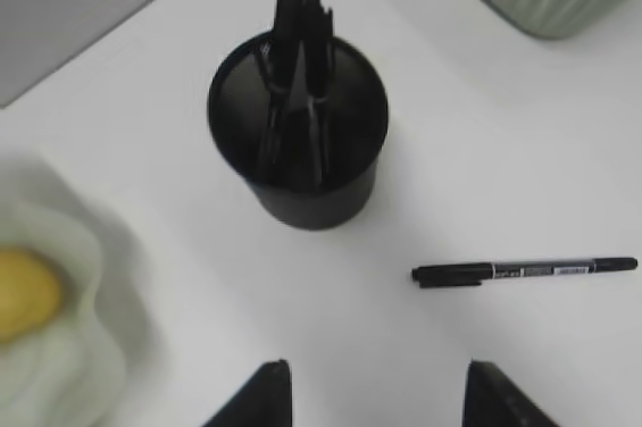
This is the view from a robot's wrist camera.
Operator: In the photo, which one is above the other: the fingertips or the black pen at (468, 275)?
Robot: The black pen at (468, 275)
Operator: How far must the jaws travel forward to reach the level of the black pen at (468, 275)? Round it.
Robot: 0.21 metres
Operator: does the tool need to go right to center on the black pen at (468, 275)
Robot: Yes
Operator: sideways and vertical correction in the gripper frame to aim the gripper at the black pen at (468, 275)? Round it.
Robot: 0.06 metres to the right, then 0.06 metres down
